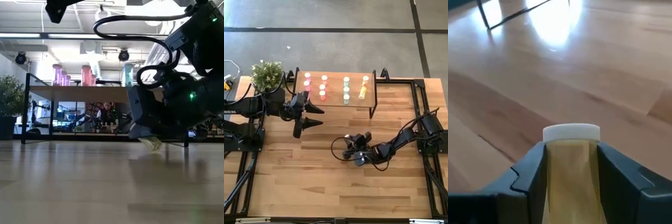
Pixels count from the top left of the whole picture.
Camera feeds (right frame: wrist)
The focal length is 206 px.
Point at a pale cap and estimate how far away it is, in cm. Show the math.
Location: (571, 132)
Edge pixels: (543, 133), (600, 132)
Size in the image = √((600 − 543)² + (133 − 132)²) = 57 px
Physical size ≈ 2.6 cm
Depth = focal length × physical size / size in the image = 206 × 2.6 / 57 = 9.4 cm
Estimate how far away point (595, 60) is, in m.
0.218
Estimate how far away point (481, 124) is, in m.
0.172
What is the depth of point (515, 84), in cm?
20.6
